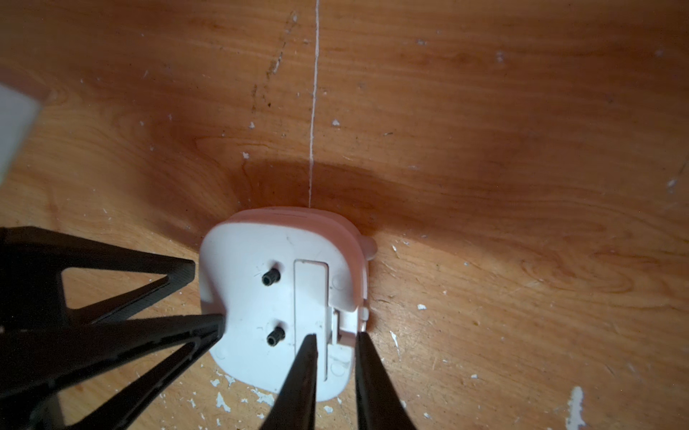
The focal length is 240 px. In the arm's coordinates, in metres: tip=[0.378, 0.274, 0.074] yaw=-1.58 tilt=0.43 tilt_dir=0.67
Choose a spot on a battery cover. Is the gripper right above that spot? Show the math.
Battery cover: pixel (311, 298)
Spot straight below the gripper: (352, 314)
Offset right in the image ~ -0.020 m
Offset up in the image ~ 0.007 m
Image right, in the arm's axes = (cos(yaw), sin(yaw)) = (cos(-1.58), sin(-1.58)) = (-0.009, -1.000)
Image up, in the arm's axes = (-sin(yaw), cos(yaw)) = (1.000, -0.009)
Move = offset right * image right + offset up * image up = -0.020 * (-0.009, -1.000) + 0.007 * (1.000, -0.009) = (0.007, 0.020) m
Target = tip + move = (0.378, 0.274) + (0.007, 0.020) = (0.385, 0.294) m
Distance to move = sqrt(0.007**2 + 0.020**2) = 0.021 m
Lined up (within 0.02 m)? 0.021 >= 0.02, so no
